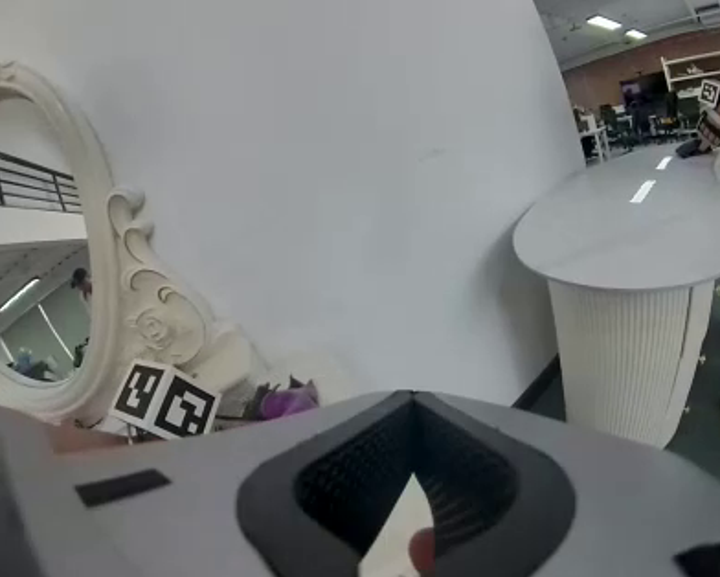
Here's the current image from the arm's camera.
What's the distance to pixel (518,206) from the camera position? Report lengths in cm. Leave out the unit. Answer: 73.2
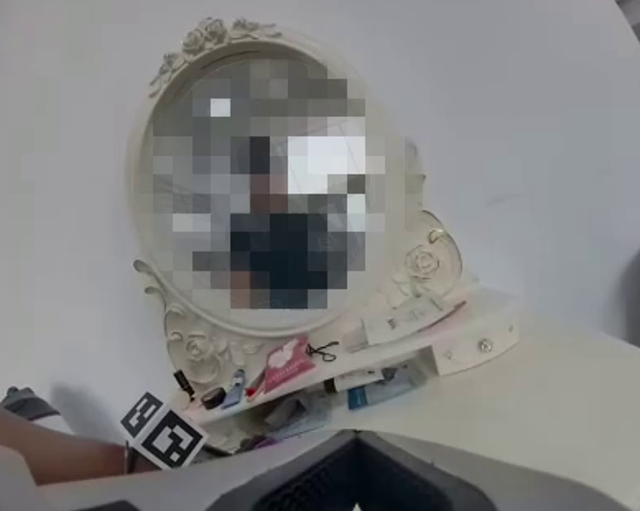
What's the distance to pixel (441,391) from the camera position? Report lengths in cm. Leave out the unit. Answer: 32.0
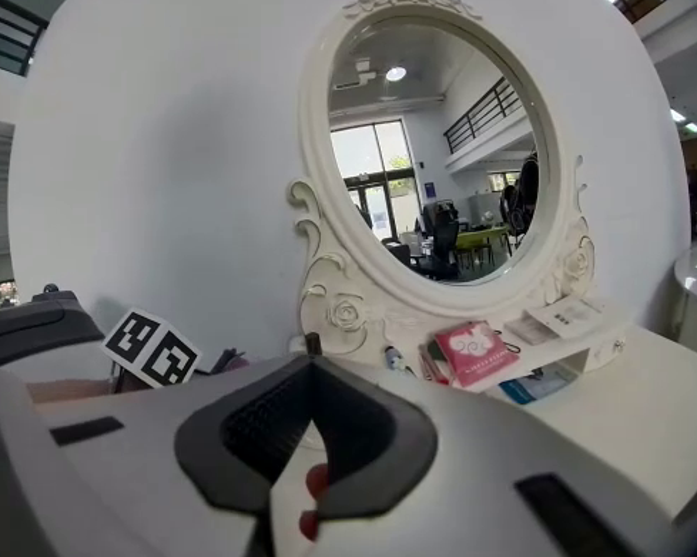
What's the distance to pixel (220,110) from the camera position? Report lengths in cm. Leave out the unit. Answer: 28.7
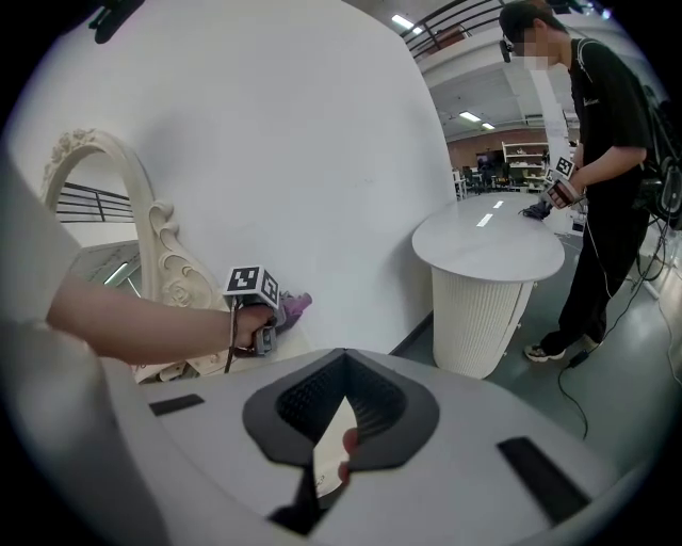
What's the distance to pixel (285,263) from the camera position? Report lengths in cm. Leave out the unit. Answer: 47.3
